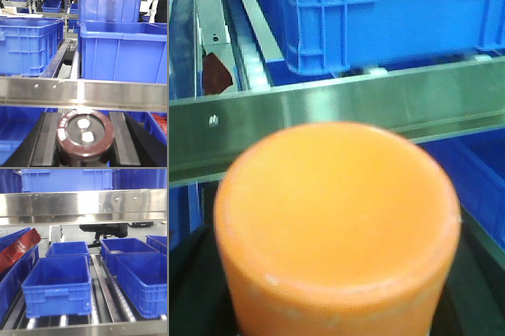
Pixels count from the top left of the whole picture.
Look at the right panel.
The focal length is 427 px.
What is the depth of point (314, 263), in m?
0.07
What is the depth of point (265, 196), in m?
0.08
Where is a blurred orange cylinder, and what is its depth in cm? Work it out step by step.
Position in the image: (336, 226)
Opposite edges: (216, 239), (459, 239)
Span in the image = 459 - 216 = 243 px
True span ~ 4.3 cm
Distance = focal length * true span / span in the image = 427 * 4.3 / 243 = 7.6 cm
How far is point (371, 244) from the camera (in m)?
0.07
